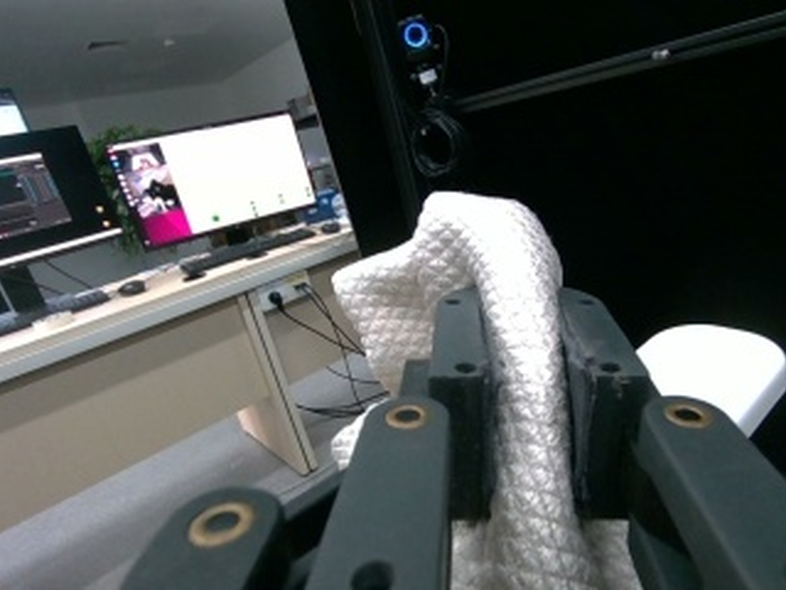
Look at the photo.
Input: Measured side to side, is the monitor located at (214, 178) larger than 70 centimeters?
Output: No
